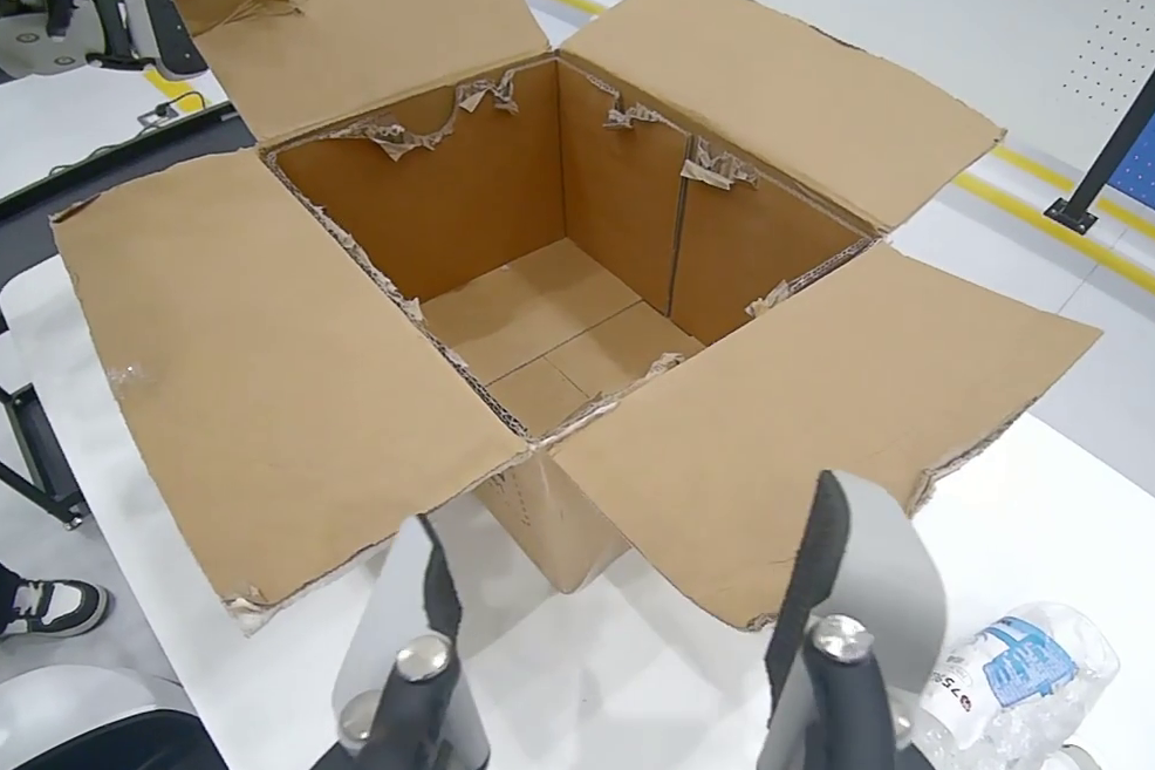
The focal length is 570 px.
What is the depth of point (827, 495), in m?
0.107
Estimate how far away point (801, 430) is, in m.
0.229
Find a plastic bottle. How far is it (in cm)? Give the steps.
Position in the image: (1013, 689)
Endpoints: (966, 639), (1046, 755)
Size in pixels = √((1046 - 966)² + (755 - 639)²) = 141 px
Physical size ≈ 6.9 cm
Depth = focal length · physical size / size in pixels = 570 · 6.9 / 141 = 27.9 cm
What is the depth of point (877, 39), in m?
1.868
